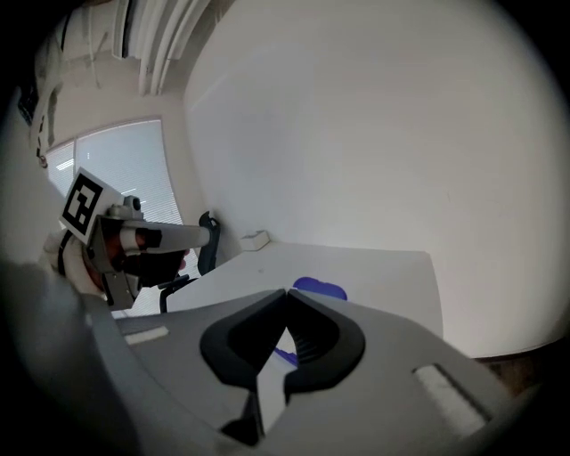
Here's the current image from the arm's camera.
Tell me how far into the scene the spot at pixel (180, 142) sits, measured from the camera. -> about 1.121 metres
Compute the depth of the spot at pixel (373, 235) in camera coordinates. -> about 0.394 metres
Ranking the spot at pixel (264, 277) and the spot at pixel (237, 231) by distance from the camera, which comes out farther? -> the spot at pixel (237, 231)
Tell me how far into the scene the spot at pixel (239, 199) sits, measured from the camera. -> about 0.813 metres
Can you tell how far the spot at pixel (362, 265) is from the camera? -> about 0.359 metres
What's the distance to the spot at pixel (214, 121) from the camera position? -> about 0.720 metres
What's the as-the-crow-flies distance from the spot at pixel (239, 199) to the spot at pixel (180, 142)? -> about 1.219 metres
